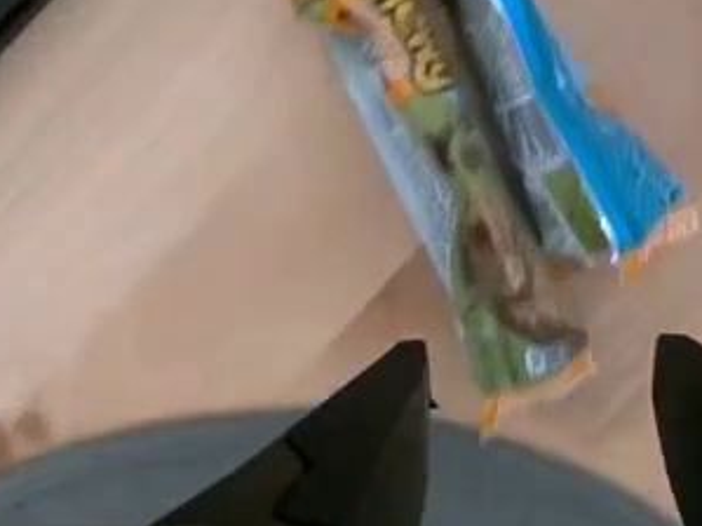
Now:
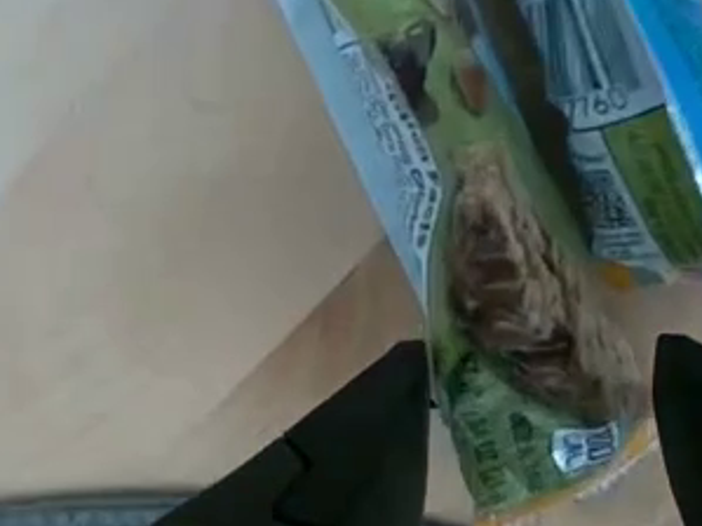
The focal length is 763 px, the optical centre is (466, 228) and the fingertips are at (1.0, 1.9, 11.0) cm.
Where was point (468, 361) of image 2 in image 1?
[473, 309]
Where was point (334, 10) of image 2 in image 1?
[395, 119]
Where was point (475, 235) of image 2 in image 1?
[476, 237]
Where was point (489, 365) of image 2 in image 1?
[486, 309]
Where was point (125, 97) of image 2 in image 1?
[269, 166]
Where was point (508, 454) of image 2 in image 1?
[499, 361]
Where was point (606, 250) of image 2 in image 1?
[550, 242]
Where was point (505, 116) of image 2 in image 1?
[490, 170]
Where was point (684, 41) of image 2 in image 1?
[580, 129]
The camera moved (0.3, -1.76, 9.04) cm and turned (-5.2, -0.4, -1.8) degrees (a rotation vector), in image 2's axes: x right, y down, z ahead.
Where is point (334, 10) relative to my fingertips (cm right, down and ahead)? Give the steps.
In image 1: (395, 119)
Lens distortion: small
With the camera's turn undone = (395, 119) rotated by (5.2, 0.4, 1.8) degrees = (404, 45)
Shift in x = 404 − 334 = 70 px
Pixels from centre = 404 − 466 = -62 px
Depth = (focal length × move right − pixels from centre × move ahead) ÷ shift = (763 × 0.3 − (-62) × 9.04) ÷ 70 = (228.9 − (-560.48)) ÷ 70 = 789.38 ÷ 70 = 11.3 cm
Right of the camera = (x − centre x) × depth ÷ focal length = (334 − 466) × 11.3 ÷ 763 = -2.0 cm
Down from the camera = (y − centre y) × depth ÷ focal length = (10 − 228) × 11.3 ÷ 763 = -3.2 cm
Offset = (right, down, depth) − fingertips = (-2.0, -3.2, 11.3) − (1.0, 1.9, 11.0) = (-3.0, -5.1, 0.3) cm
If I closed now, would that point be between the fingertips? no
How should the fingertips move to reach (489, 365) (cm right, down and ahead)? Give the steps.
In image 1: (486, 309)
Lens distortion: small
With the camera's turn undone = (486, 309) rotated by (5.2, 0.4, 1.8) degrees = (490, 240)
Shift in y = 240 − 365 = -125 px
Pixels from centre = 240 − 228 = 12 px
Depth = (focal length × move down − pixels from centre × move ahead) ÷ shift = (763 × (-1.76) − 12 × 9.04) ÷ (-125) = (-1342.88 − 108.48) ÷ (-125) = -1451.36 ÷ (-125) = 11.6 cm
Right of the camera = (x − centre x) × depth ÷ focal length = (489 − 466) × 11.6 ÷ 763 = 0.3 cm
Down from the camera = (y − centre y) × depth ÷ focal length = (365 − 228) × 11.6 ÷ 763 = 2.1 cm
Offset = (right, down, depth) − fingertips = (0.3, 2.1, 11.6) − (1.0, 1.9, 11.0) = (-0.7, 0.2, 0.6) cm
If I closed now, would that point be between the fingertips? maybe
